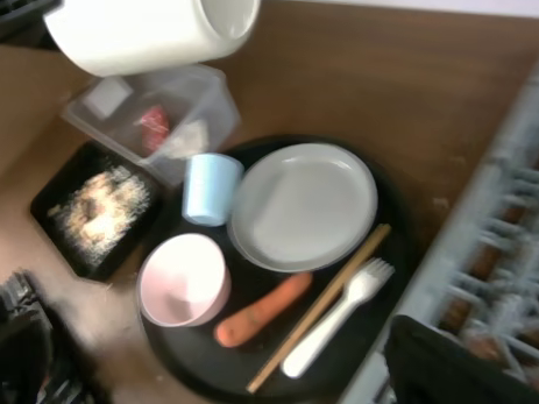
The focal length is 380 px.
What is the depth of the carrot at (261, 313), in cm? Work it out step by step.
Actual size ≈ 12.7 cm
Endpoints: (218, 342), (311, 280)
Size in the image = √((311 − 218)² + (342 − 280)²) = 112 px
Depth = focal length × actual size / size in the image = 380 × 12.7 / 112 = 43.1 cm
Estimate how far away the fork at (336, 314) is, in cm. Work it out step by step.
Actual size ≈ 16.2 cm
Endpoints: (284, 373), (385, 262)
Size in the image = √((385 − 284)² + (373 − 262)²) = 150 px
Depth = focal length × actual size / size in the image = 380 × 16.2 / 150 = 41.0 cm
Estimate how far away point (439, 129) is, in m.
0.472
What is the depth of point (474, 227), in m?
0.337
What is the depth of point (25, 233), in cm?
76.2
